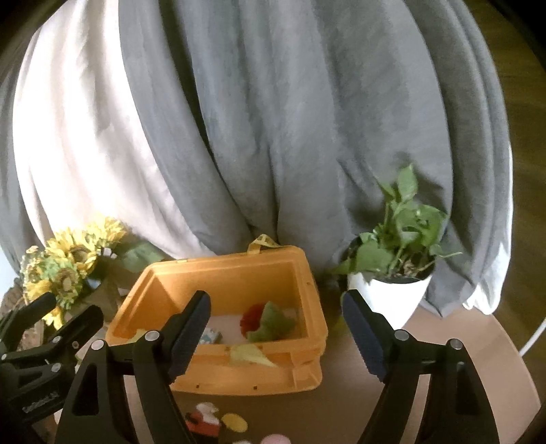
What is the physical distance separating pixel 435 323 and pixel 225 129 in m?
0.514

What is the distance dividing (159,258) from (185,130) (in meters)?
0.246

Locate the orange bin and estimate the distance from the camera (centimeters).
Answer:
(239,273), 35.0 centimeters

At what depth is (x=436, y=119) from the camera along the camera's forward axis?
0.674ft

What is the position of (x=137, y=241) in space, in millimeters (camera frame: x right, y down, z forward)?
(-284, 13, 364)

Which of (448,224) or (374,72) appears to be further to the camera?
(448,224)

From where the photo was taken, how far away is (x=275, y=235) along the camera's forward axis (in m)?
0.405

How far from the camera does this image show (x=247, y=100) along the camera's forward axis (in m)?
0.279

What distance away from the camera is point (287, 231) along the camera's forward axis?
0.364 meters

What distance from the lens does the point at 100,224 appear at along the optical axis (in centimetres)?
27.3

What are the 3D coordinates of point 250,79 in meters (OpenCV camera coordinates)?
(-0.041, -0.250, 0.268)

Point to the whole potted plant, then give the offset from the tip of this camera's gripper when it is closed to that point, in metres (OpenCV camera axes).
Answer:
[392, 270], offset (0.158, 0.011, 0.123)

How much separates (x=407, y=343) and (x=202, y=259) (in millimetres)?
340

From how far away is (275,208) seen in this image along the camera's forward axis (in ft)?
1.249

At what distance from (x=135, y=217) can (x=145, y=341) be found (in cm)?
35.9

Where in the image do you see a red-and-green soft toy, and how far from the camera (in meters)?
(268, 321), 0.296 meters

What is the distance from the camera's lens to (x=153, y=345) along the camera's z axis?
0.205 feet

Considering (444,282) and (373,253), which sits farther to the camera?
(444,282)

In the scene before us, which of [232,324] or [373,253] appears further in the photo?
[232,324]

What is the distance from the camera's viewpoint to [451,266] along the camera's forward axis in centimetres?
29.5
